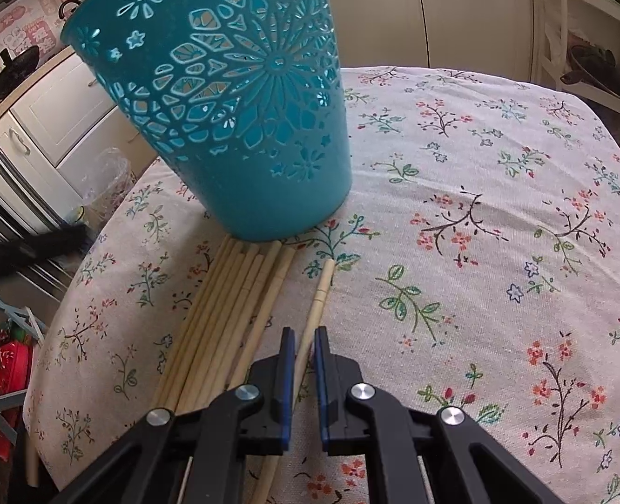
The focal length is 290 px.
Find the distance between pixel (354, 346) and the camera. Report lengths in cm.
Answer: 12.3cm
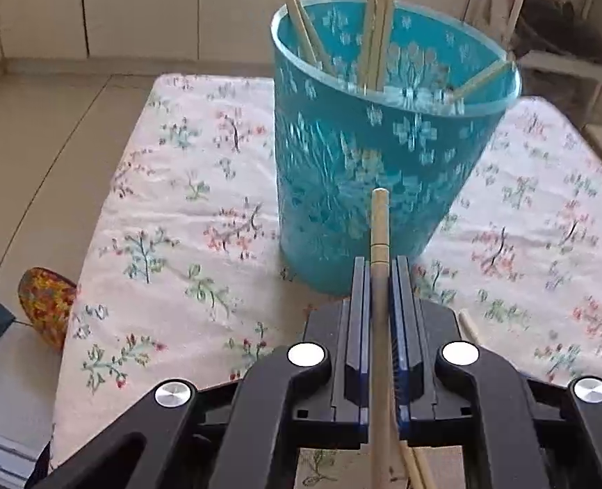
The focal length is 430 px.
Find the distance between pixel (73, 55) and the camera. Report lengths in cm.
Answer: 112.7cm
